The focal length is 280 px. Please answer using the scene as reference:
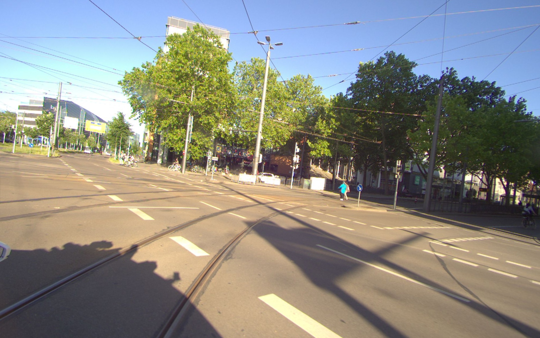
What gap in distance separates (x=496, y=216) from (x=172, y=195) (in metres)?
31.3

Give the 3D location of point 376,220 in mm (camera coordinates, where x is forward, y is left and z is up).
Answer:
(12922, -4909, -1948)

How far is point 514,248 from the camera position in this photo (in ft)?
34.8

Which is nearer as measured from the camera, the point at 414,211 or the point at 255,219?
the point at 255,219

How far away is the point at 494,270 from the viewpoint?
648 cm

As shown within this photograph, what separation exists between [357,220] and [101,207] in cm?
929

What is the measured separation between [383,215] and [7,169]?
20434 mm

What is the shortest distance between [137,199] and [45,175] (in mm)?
7501

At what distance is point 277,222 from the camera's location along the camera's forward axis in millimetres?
8614

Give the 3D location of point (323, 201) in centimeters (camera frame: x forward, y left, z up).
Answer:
(1981, -376, -169)

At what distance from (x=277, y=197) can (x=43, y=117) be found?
47.0m

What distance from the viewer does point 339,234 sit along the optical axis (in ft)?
26.4

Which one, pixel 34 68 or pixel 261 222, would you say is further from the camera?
pixel 34 68

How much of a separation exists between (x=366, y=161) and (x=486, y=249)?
5480 centimetres

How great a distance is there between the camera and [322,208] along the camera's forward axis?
14.9 metres

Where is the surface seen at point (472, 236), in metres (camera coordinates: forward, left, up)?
(12.27, -8.91, -2.55)

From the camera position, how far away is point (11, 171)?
45.0 ft

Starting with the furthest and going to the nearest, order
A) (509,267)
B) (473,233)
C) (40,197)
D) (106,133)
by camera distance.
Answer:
(106,133) → (473,233) → (40,197) → (509,267)

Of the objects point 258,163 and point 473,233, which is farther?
point 258,163

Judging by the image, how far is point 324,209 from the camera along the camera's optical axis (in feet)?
47.7

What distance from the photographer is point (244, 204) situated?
12048 millimetres

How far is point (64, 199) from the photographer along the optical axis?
7939mm

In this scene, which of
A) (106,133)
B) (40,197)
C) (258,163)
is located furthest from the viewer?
(106,133)
